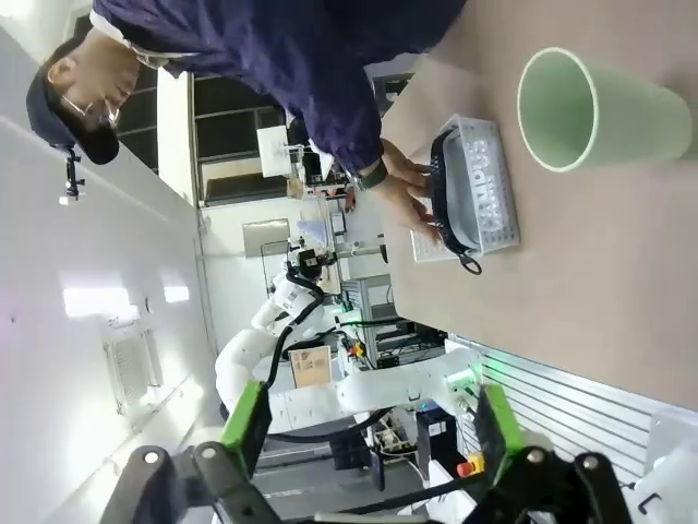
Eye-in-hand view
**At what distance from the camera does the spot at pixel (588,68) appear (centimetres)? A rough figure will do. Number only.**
18

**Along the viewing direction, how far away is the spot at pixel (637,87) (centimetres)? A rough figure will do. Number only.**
19

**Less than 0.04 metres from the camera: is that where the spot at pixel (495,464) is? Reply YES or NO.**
NO

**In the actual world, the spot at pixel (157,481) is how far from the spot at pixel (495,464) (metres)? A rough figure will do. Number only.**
0.09

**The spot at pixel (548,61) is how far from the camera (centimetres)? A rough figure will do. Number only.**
22

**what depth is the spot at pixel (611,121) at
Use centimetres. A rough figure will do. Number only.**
19

